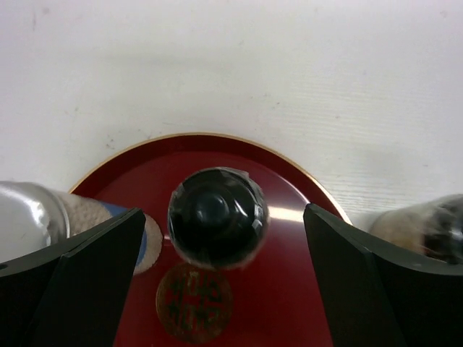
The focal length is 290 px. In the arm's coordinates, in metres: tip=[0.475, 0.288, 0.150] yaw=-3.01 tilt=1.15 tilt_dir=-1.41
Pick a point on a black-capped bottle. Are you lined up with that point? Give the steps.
Black-capped bottle: at (217, 215)
Going straight down, the gripper lands at: (223, 212)
Error right in the picture ≈ -0.001 m
Error up in the picture ≈ -0.002 m
Picture right, in the arm's axes = (cos(yaw), sin(yaw)) = (cos(-3.01), sin(-3.01)) = (-0.991, -0.131)
Picture up, in the arm's axes = (-sin(yaw), cos(yaw)) = (0.131, -0.991)
Move = error right × picture right + error up × picture up = -0.001 × (-0.991, -0.131) + (-0.002) × (0.131, -0.991) = (0.001, 0.002) m
New position = tip + move = (0.475, 0.288) + (0.001, 0.002) = (0.476, 0.290) m
Length of the move = √(0.001² + 0.002²) = 0.002 m
Lined up (within 0.02 m)? 0.002 < 0.02, so yes
